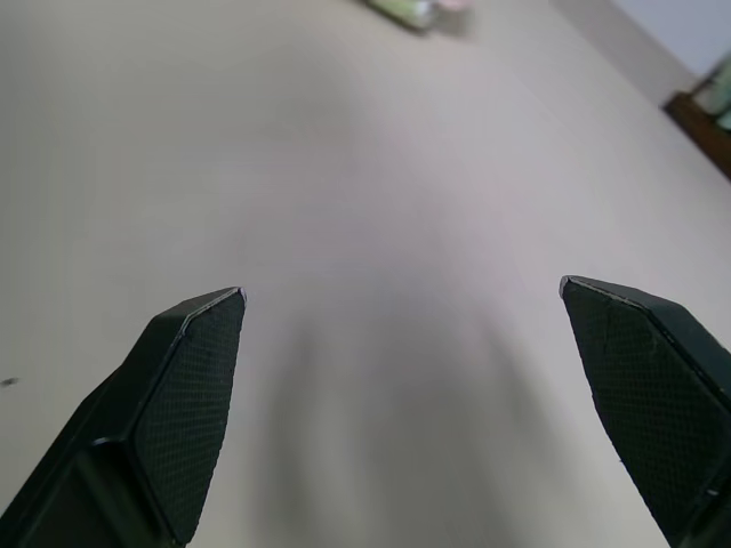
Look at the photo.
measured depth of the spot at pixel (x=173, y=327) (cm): 7
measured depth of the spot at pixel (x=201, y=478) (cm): 7
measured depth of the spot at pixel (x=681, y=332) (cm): 7
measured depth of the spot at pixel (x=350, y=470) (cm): 14
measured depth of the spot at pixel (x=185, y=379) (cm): 7
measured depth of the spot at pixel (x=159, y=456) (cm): 6
